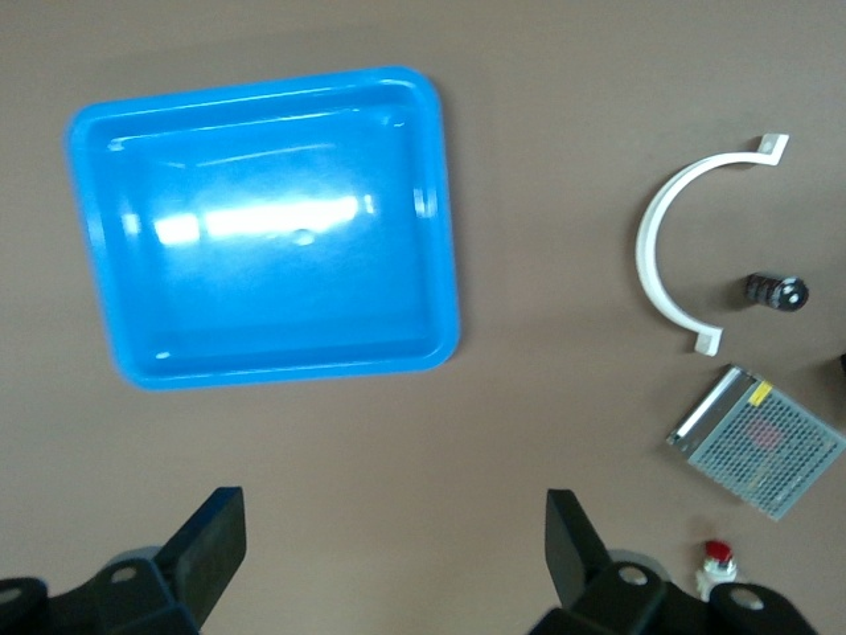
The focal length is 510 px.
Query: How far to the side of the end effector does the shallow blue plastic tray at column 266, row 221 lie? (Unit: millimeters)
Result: From here, 142 millimeters left.
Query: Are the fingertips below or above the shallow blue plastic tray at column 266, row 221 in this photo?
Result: In the photo, the fingertips are below the shallow blue plastic tray at column 266, row 221.
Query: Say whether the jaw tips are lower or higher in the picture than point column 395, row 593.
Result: The jaw tips are higher in the picture.
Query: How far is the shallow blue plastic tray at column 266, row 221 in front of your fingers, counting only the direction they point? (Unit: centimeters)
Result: 33.2 centimeters in the pointing direction.
